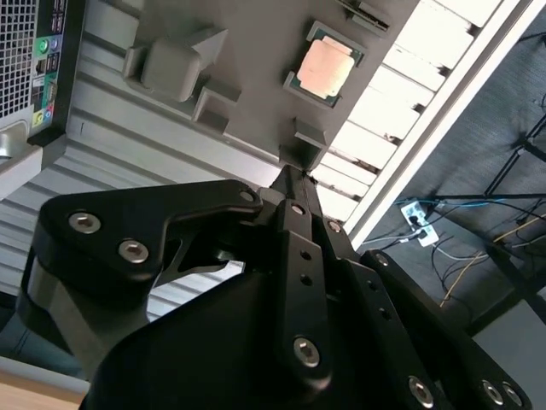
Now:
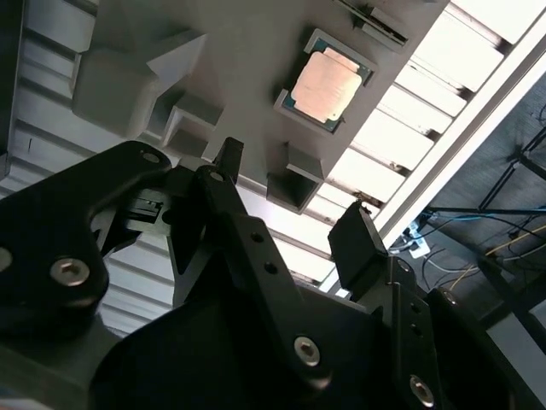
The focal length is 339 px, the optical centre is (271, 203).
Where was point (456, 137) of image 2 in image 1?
[439, 109]
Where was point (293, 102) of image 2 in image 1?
[299, 82]
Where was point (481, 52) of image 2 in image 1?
[455, 35]
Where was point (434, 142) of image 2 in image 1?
[420, 114]
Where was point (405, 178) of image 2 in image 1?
[397, 147]
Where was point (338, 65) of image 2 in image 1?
[334, 50]
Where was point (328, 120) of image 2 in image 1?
[328, 96]
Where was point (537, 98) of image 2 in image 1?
[539, 85]
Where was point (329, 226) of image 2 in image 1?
[335, 193]
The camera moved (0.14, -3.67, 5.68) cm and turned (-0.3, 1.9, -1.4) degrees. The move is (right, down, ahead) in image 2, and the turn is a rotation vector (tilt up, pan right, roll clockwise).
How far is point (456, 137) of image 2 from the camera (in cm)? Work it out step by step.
In image 1: (439, 109)
Lens distortion: small
Without the rotation = (439, 109) rotated by (0.3, -1.9, 1.4) degrees = (428, 113)
Disparity in x = 428 - 456 = -28 px
Pixels from centre = 428 - 271 = 157 px
Depth = (focal length * move right - pixels from centre * move ahead) / disparity = (339 * 0.14 - 157 * 5.68) / (-28) = (47.46 - 891.76) / (-28) = -844.3 / (-28) = 30.2 cm
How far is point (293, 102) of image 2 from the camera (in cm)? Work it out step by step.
In image 1: (299, 82)
Lens distortion: small
Without the rotation = (299, 82) rotated by (0.3, -1.9, 1.4) degrees = (291, 81)
Disparity in y = 81 - 102 = -21 px
Pixels from centre = 81 - 203 = -122 px
Depth = (focal length * move down - pixels from centre * move ahead) / disparity = (339 * (-3.67) - (-122) * 5.68) / (-21) = (-1244.13 - (-692.96)) / (-21) = -551.17 / (-21) = 26.2 cm
